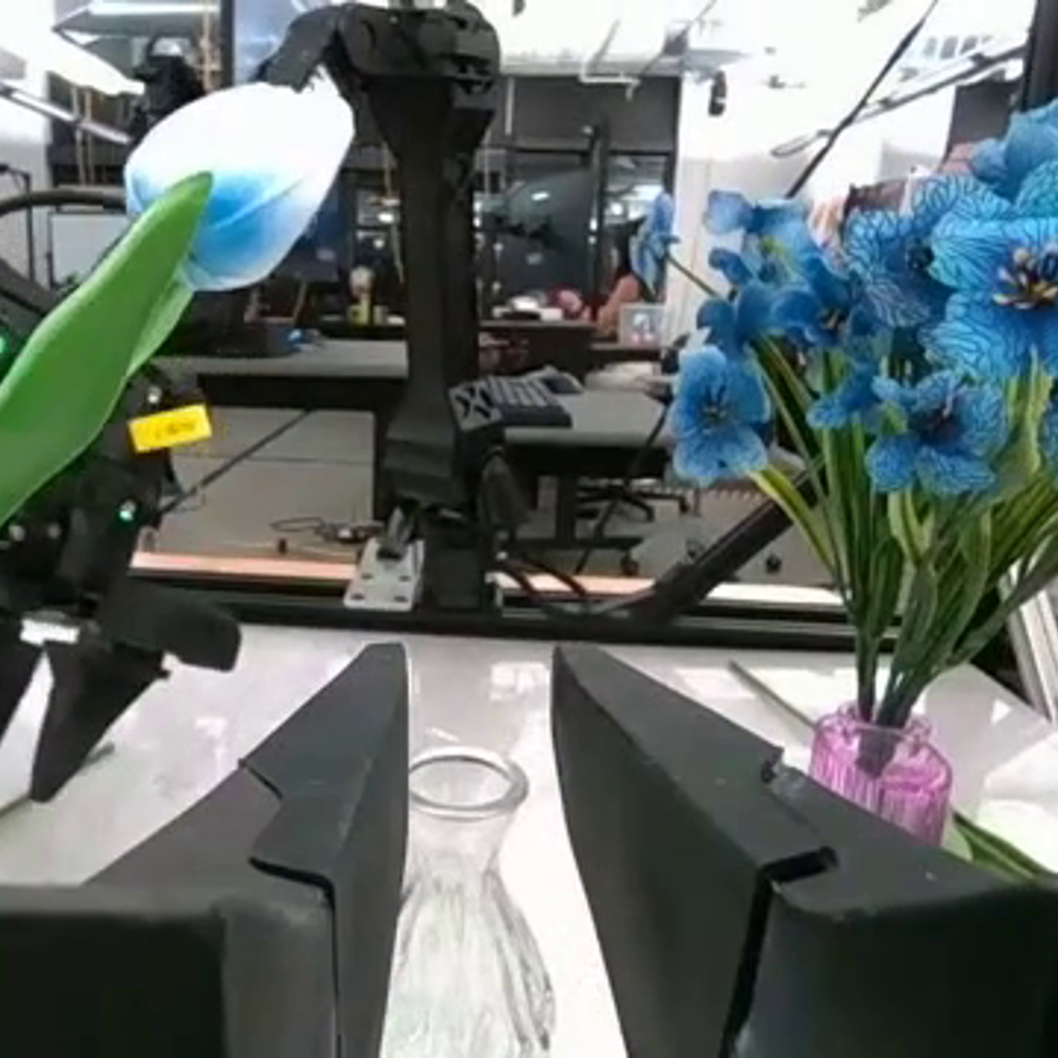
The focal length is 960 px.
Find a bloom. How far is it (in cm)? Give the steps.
Location: (263, 133)
Endpoints: (182, 107), (305, 230)
Size in pixels = √((305 − 182)² + (230 − 107)²) = 174 px
Real size ≈ 3.1 cm
Distance = focal length × real size ÷ size in pixels = 960 × 3.1 ÷ 174 = 17.1 cm
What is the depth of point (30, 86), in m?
5.080
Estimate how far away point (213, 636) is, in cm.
42.1
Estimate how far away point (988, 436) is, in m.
0.225
